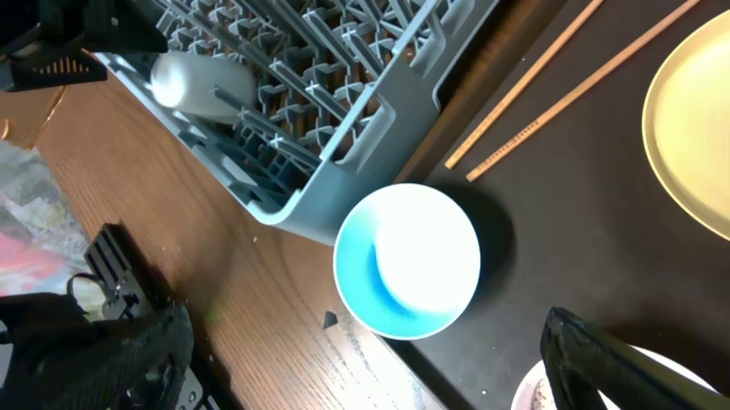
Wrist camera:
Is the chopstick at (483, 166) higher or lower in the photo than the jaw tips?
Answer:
In the photo, the chopstick at (483, 166) appears higher than the jaw tips.
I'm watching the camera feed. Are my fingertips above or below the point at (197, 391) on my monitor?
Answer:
In the camera image, the fingertips are above the point at (197, 391).
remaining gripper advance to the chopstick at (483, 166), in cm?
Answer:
Still 23.0 centimetres.
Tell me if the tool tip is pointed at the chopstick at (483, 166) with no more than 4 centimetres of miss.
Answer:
no
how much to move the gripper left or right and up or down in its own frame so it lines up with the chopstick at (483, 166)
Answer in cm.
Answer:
Go 10.2 centimetres to the right and 3.2 centimetres down.
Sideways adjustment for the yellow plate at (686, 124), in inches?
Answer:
9.0 inches to the right.
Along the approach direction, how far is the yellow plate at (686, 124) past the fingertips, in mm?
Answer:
190 millimetres more.
